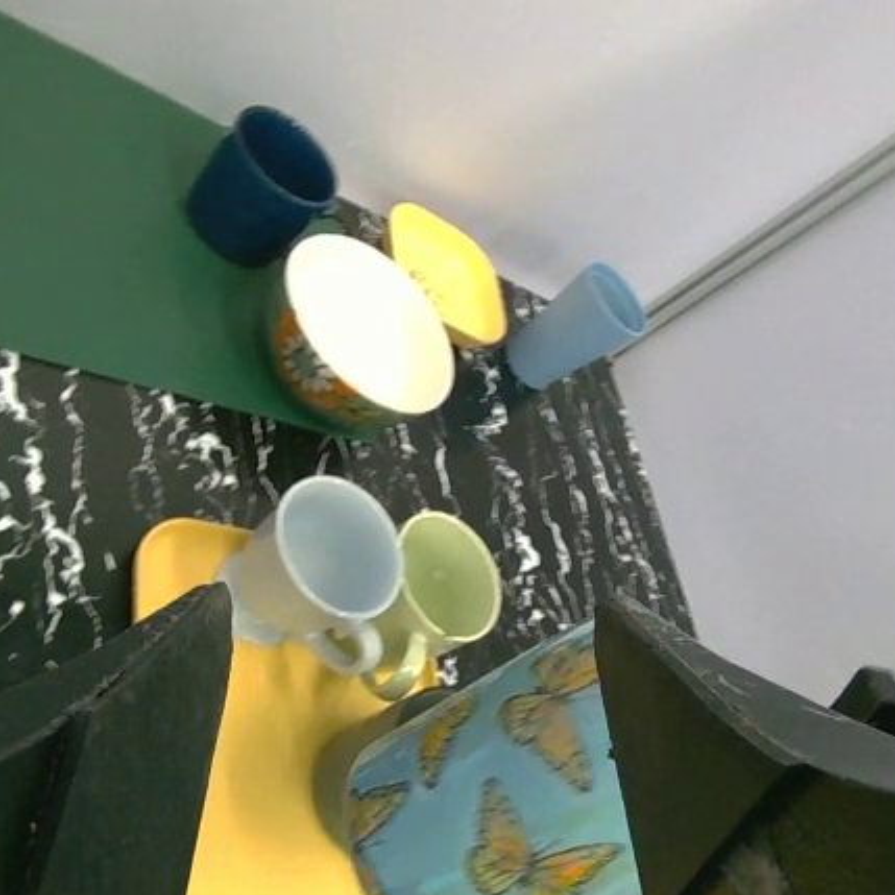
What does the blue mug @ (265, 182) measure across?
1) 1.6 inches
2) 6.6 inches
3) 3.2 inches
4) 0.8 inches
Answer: 3) 3.2 inches
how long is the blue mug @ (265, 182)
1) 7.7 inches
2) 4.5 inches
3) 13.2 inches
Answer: 2) 4.5 inches
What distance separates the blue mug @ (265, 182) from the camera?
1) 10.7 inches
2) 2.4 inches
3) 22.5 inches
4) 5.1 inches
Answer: 3) 22.5 inches
